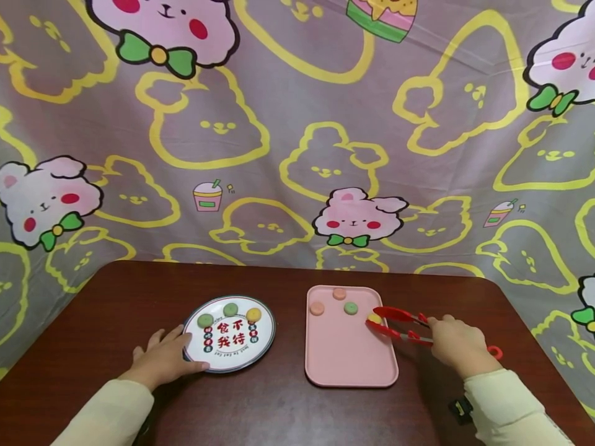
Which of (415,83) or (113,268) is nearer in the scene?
(415,83)

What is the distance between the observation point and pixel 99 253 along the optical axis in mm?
724

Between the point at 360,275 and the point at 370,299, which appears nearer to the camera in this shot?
the point at 370,299

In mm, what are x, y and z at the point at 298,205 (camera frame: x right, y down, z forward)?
(3, -41, 624)

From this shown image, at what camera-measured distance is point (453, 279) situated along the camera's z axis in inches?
29.97

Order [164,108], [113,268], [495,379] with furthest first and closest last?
[113,268], [164,108], [495,379]

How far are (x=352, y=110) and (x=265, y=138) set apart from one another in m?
0.15

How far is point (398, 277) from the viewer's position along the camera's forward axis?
29.73 inches

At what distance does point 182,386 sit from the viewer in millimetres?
515

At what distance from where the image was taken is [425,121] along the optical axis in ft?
1.47

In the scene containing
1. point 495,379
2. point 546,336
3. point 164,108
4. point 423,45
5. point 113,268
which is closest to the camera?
point 495,379

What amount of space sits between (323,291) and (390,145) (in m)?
0.39

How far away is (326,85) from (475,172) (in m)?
0.32

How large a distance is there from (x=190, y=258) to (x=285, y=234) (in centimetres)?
25.9

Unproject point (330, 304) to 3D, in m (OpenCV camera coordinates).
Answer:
(0.075, 0.204, 0.653)

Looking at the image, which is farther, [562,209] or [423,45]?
[562,209]

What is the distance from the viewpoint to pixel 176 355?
47.3cm

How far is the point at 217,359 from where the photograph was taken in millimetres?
546

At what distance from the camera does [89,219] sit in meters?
0.67

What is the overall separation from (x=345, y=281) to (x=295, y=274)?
129 millimetres

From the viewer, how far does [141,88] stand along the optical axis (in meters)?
0.46

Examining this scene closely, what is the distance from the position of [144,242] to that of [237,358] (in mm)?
386

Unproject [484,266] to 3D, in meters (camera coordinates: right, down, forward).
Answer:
(0.484, 0.125, 0.723)
